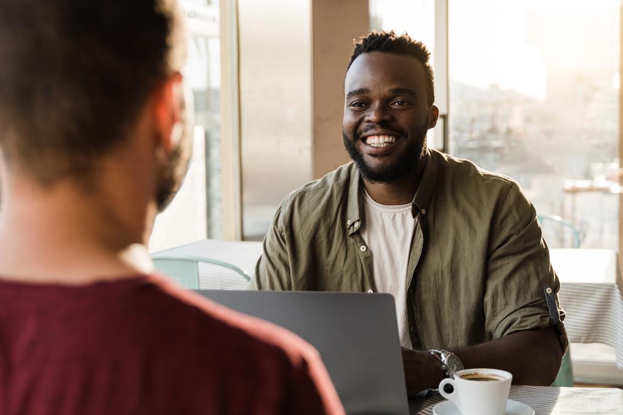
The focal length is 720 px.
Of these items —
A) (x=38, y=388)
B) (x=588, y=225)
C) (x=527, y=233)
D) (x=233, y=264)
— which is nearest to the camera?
(x=38, y=388)

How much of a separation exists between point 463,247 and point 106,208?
1234 millimetres

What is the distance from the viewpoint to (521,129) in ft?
11.4

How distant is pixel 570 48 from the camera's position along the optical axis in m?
3.40

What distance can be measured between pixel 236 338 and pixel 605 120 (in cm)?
329

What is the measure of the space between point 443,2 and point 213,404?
333cm

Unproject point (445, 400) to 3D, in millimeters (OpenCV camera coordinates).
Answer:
(218, 315, 1166)

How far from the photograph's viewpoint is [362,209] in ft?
5.50

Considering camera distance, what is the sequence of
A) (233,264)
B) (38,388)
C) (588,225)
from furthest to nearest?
1. (588,225)
2. (233,264)
3. (38,388)

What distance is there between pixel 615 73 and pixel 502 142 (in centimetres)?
60

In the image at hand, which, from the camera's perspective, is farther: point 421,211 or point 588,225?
point 588,225

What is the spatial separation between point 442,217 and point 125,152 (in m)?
1.24

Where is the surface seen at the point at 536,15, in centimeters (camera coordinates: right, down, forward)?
(107, -92, 342)

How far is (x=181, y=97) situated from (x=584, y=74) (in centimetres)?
325

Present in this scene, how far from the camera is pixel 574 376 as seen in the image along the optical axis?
3.38 m

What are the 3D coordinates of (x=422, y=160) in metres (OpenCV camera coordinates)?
(0.27, -0.11, 1.71)

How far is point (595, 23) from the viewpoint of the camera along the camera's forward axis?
3348 millimetres

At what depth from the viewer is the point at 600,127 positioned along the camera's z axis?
336cm

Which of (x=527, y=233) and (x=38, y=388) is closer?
(x=38, y=388)

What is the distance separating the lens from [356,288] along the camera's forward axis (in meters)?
1.61

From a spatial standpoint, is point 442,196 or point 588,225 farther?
point 588,225

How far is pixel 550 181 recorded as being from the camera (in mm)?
3455

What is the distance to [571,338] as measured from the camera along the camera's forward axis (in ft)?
7.96
